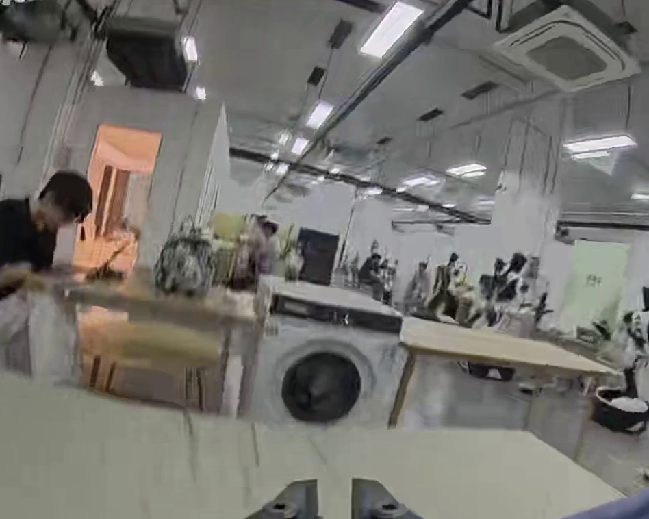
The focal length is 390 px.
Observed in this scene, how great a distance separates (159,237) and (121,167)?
141.0cm

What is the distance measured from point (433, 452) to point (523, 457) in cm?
32.9

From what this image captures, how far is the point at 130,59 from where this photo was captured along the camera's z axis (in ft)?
15.489

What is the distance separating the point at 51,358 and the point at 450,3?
419.7 cm

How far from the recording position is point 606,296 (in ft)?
14.036

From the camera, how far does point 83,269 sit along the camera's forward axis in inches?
62.80

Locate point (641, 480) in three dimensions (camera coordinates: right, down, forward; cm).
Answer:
(159.9, 103.7, 128.9)

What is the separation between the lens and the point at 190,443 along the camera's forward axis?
0.775 meters

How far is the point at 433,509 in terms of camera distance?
2.259 ft

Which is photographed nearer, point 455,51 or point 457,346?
point 457,346

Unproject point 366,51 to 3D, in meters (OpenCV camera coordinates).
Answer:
(0.481, -2.460, 4.206)

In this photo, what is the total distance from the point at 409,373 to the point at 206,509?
131.8cm

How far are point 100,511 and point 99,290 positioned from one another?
110.7cm

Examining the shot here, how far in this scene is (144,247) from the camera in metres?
5.898

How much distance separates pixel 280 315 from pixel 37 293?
100.2 cm

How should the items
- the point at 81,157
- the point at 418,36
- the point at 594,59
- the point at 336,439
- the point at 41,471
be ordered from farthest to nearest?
the point at 81,157 > the point at 418,36 > the point at 594,59 > the point at 336,439 > the point at 41,471

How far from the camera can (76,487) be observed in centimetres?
50.4

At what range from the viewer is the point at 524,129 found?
21.403ft

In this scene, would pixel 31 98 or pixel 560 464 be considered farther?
pixel 31 98

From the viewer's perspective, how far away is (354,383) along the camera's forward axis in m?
1.631

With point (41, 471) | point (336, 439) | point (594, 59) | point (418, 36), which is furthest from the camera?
point (418, 36)

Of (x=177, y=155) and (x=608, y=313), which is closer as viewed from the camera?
(x=608, y=313)

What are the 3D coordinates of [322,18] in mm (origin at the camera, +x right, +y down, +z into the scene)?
(-39, -4482, 6405)
